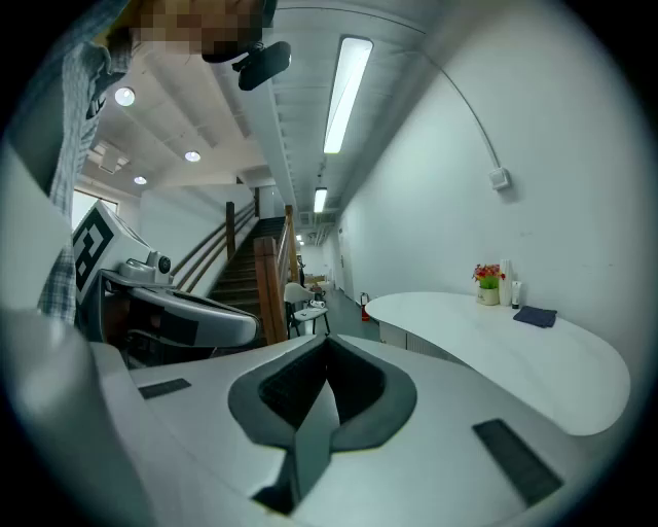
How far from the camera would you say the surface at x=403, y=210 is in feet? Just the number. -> 4.4
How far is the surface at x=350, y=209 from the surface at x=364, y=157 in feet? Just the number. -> 3.7
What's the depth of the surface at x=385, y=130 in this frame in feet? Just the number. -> 4.4
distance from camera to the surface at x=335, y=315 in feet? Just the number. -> 9.3
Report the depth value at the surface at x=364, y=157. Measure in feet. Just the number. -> 6.5
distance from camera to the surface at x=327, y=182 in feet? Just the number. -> 9.4
